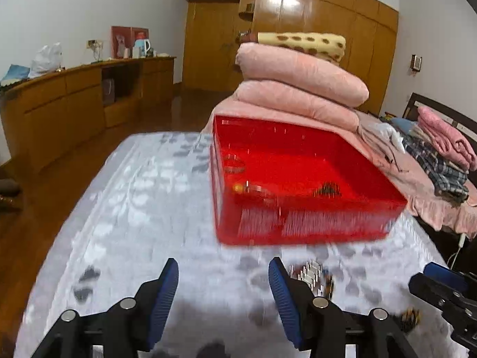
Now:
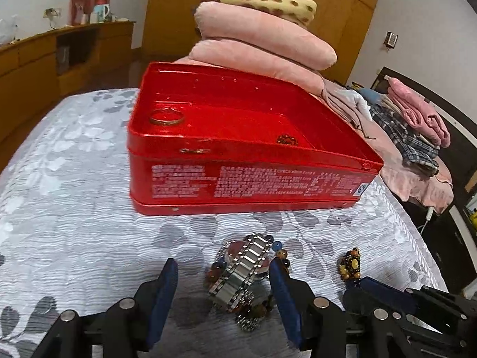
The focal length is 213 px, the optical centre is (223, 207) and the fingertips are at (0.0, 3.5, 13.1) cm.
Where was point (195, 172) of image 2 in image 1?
[269, 217]
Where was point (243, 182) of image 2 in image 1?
[302, 223]
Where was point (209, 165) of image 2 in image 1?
[281, 213]
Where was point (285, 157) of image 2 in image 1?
[332, 205]
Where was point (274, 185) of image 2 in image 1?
[323, 225]
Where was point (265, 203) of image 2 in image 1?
[316, 239]
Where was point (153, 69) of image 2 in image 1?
[216, 121]
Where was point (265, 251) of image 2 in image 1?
[317, 276]
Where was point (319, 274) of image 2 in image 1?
[355, 293]
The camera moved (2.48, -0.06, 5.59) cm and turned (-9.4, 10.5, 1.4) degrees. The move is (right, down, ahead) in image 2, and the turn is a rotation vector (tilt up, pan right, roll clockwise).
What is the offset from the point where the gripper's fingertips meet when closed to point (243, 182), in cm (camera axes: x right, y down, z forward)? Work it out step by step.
In image 1: (302, 223)
Lens distortion: too large to triangulate
Depth by eye ≈ 14.8 cm
Right of the camera = (x - centre x) * depth / focal length = (243 - 223) * 14.8 / 213 = 1.4 cm
Down from the camera = (y - centre y) * depth / focal length = (182 - 207) * 14.8 / 213 = -1.7 cm
From the fingertips = (right, down, depth) - fingertips = (1.4, -1.7, 14.8) - (0.0, 3.5, 13.1) = (1.4, -5.2, 1.7) cm
Between the fingers? no
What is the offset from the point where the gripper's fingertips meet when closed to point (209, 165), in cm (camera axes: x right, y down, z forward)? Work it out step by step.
In image 1: (281, 213)
Lens distortion: small
Without the rotation = (281, 213) rotated by (9.4, -10.5, -1.4) degrees = (241, 177)
Disparity in x = 241 - 209 = 32 px
Pixels from centre = 241 - 223 = 18 px
Depth = (focal length * move right - pixels from centre * move ahead) / disparity = (213 * 2.48 - 18 * 5.59) / 32 = (528.24 - 100.62) / 32 = 427.62 / 32 = 13.4 cm
Right of the camera = (x - centre x) * depth / focal length = (209 - 223) * 13.4 / 213 = -0.9 cm
Down from the camera = (y - centre y) * depth / focal length = (165 - 207) * 13.4 / 213 = -2.6 cm
From the fingertips = (right, down, depth) - fingertips = (-0.9, -2.6, 13.4) - (0.0, 3.5, 13.1) = (-0.9, -6.1, 0.3) cm
Between the fingers? no
